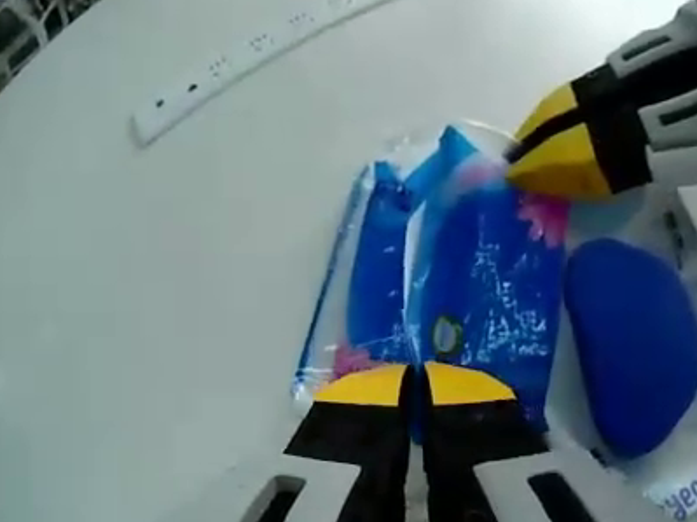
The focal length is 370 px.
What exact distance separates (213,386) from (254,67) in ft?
0.774

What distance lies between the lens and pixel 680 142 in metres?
0.083

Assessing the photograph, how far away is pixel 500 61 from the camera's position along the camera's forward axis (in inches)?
8.78

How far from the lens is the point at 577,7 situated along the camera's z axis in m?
0.241

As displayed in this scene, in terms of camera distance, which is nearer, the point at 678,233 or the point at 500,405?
the point at 500,405

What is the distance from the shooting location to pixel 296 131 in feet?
0.743

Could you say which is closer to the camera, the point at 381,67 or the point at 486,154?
the point at 486,154

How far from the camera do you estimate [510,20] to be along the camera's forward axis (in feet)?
0.793

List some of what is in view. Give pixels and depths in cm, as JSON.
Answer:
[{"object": "white table", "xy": [159, 233], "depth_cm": 21.6}, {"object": "long white power strip", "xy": [268, 54], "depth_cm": 26.8}, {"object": "blue plastic pack", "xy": [483, 276], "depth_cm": 14.8}]

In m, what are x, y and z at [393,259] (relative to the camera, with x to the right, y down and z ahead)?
(0.019, -0.001, 0.153)

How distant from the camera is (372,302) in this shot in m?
0.152

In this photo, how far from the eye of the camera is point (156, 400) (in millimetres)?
175

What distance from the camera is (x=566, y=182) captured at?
127 mm

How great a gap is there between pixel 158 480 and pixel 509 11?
428 millimetres

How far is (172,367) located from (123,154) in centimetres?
18.2

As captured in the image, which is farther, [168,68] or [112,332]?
[168,68]

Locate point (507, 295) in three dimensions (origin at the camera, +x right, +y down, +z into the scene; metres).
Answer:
(0.066, 0.016, 0.145)

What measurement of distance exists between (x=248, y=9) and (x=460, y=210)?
32.6 centimetres
